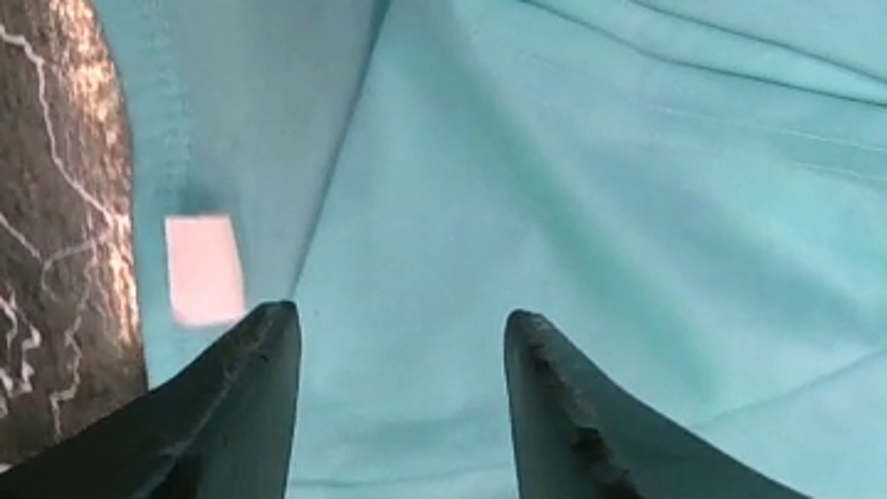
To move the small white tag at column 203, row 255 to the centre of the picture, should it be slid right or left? right
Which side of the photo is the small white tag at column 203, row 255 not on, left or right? right
